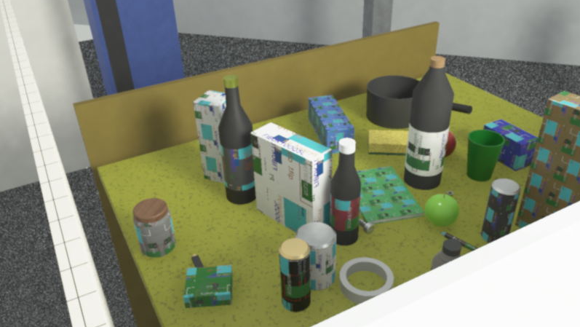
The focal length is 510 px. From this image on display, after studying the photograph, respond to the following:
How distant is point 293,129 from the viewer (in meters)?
1.487

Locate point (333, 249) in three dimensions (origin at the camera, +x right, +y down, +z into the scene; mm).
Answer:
(78, 154, 917)

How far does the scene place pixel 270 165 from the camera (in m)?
1.060

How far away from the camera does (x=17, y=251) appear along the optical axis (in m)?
2.417

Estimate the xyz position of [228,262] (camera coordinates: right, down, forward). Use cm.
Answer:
(-12.3, 19.9, 102.5)

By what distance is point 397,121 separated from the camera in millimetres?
1454

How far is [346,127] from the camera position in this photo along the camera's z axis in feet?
4.391

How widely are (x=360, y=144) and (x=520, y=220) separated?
46.8 centimetres

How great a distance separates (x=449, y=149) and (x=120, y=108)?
86.6cm

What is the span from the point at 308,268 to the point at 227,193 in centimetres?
38.3

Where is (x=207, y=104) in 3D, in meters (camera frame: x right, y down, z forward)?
(-0.189, -0.134, 1.155)

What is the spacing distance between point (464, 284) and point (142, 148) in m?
1.162

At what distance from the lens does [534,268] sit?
0.497m

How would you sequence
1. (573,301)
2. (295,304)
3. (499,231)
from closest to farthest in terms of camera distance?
(573,301), (295,304), (499,231)

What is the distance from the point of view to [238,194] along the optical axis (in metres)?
1.171

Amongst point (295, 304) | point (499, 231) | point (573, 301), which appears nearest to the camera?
point (573, 301)

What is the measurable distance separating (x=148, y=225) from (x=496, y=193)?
67.8 centimetres

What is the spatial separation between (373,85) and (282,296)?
840 millimetres

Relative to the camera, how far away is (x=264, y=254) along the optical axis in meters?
1.042

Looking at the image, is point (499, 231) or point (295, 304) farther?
point (499, 231)

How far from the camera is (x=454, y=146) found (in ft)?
4.258

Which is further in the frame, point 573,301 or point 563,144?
point 563,144
